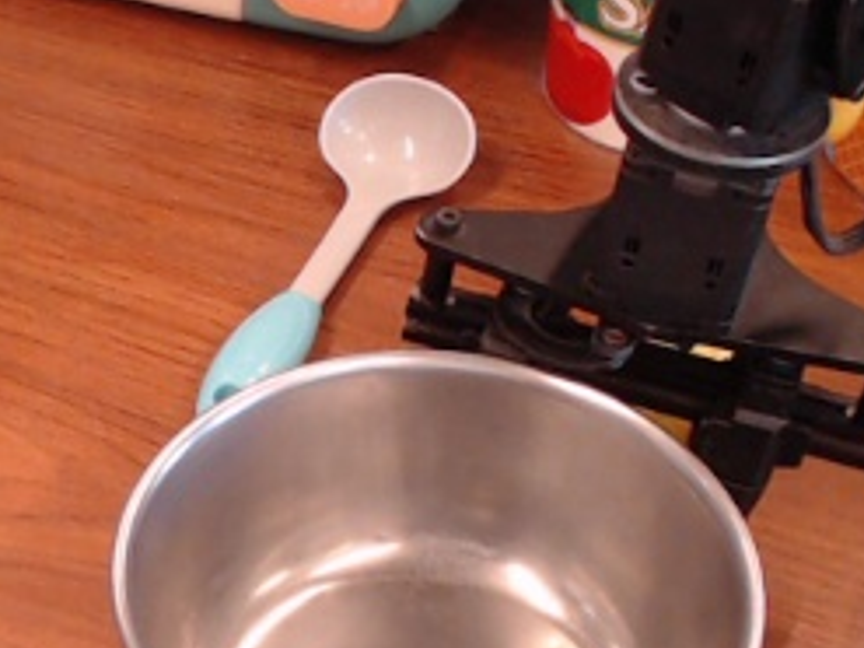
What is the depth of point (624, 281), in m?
0.417
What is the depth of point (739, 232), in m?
0.401
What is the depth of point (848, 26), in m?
0.363
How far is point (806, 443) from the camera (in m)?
0.434
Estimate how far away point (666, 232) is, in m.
0.406
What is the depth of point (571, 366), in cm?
44.3
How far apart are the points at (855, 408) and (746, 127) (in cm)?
7.4
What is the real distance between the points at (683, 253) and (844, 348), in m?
0.040
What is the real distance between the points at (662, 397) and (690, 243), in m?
0.044
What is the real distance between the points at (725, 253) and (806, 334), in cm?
2.9
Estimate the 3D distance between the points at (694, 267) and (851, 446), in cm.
5.4
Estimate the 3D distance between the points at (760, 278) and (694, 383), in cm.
2.5
